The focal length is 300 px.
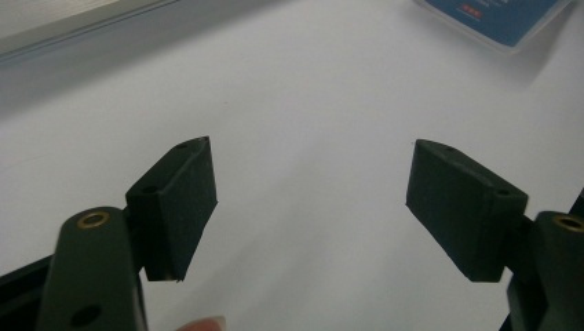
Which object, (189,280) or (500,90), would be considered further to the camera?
(500,90)

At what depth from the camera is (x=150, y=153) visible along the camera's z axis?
172 mm

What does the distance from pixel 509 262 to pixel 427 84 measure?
190 millimetres

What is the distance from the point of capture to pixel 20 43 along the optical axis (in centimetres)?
18.7

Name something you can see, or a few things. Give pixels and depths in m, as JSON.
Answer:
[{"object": "box", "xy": [491, 21], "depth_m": 0.268}]

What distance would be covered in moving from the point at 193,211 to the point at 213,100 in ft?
0.405

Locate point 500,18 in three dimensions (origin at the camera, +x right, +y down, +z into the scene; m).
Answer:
(0.186, -0.131, 0.265)

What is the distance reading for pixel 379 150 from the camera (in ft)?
0.648

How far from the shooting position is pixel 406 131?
0.686 ft

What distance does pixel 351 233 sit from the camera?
6.55 inches

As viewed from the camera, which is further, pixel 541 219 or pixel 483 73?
pixel 483 73

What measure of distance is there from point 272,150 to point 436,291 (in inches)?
4.74

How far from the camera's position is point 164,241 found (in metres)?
0.076

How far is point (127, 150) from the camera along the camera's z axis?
6.74 inches

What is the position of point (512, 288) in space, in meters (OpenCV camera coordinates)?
(0.052, 0.029, 0.070)

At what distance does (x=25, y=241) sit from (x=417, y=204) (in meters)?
0.175

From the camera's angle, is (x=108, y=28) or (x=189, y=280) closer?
(x=189, y=280)

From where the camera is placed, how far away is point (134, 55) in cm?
20.6
